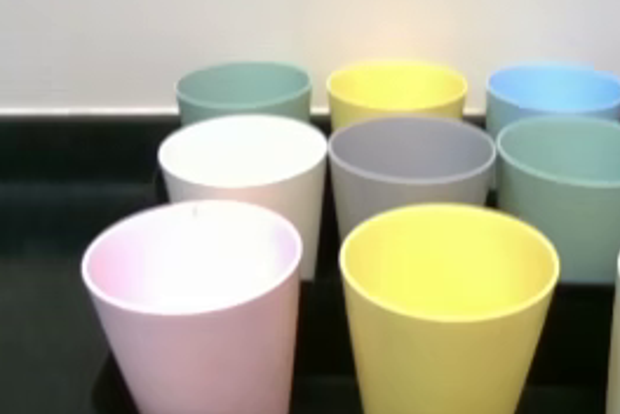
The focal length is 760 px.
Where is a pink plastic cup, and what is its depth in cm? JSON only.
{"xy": [189, 266], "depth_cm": 31.1}
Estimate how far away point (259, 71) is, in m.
0.465
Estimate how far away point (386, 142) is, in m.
0.385
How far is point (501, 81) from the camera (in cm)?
43.1
